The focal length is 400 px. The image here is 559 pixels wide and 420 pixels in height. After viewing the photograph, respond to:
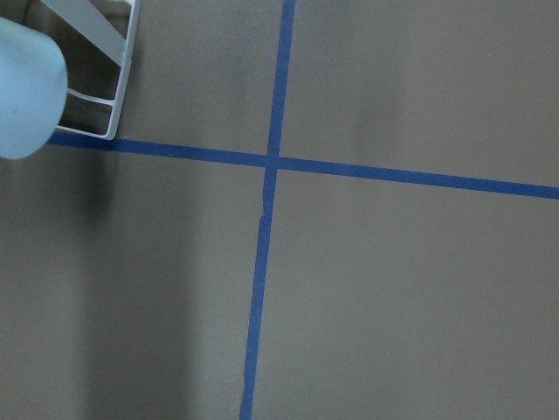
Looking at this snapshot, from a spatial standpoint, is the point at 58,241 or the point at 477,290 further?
the point at 477,290

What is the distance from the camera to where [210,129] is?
0.325m

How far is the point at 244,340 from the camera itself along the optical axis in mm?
336

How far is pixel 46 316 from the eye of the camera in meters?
0.325

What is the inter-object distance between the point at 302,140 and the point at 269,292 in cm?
12.8

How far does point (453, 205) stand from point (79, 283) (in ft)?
1.034

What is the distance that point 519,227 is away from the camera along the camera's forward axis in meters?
0.345

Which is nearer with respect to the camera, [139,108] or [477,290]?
[139,108]

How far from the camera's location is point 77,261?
32.4 cm

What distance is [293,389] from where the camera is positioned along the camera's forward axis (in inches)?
13.44

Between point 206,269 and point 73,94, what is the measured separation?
0.168 m

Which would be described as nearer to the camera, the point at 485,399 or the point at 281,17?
the point at 281,17

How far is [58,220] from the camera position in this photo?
0.322m

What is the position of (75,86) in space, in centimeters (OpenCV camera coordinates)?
(-16.0, -9.6, 31.5)

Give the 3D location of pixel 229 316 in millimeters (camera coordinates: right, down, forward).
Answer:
(-42, 89, 334)

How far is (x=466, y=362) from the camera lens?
0.349 metres

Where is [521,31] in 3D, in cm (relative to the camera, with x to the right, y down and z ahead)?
(20.1, -14.8, 33.6)

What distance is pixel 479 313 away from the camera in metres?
0.347

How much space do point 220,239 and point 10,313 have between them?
0.178m

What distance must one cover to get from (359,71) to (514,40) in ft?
0.441

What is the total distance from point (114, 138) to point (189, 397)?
0.724ft
